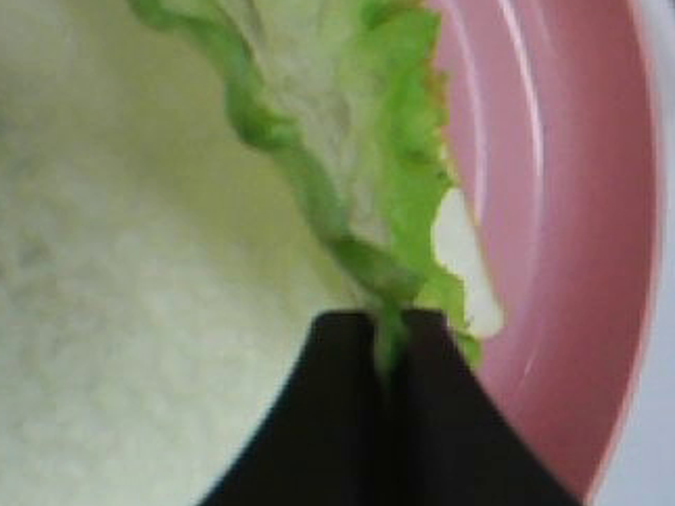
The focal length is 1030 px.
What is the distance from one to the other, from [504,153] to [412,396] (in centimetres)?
14.2

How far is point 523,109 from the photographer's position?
9.04 inches

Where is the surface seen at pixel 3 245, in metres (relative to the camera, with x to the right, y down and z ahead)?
(-0.048, -0.001, 0.151)

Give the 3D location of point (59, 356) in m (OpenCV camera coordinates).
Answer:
(-0.042, 0.015, 0.160)

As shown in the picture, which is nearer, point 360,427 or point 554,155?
point 360,427

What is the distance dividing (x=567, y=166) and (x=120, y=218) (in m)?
0.114

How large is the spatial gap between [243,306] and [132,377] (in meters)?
0.021

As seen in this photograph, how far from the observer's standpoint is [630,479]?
28.8cm

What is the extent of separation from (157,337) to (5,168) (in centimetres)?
3.8

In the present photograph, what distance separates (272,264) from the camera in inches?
7.02

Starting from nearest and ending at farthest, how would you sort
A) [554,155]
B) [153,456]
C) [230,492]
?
1. [230,492]
2. [153,456]
3. [554,155]

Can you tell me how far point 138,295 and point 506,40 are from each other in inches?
4.11

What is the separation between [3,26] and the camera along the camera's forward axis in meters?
0.146

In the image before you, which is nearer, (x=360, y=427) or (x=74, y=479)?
(x=360, y=427)

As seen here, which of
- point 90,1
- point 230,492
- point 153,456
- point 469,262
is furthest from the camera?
point 469,262

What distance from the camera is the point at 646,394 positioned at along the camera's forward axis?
289 millimetres

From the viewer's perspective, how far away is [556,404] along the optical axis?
0.236 meters

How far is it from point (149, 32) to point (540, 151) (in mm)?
108

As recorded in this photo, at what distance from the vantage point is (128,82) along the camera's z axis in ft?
0.513

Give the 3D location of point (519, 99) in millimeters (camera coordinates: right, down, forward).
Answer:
(41, -34, 229)

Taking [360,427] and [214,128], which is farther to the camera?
[214,128]

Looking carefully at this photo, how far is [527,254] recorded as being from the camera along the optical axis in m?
0.238

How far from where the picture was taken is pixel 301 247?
0.181m
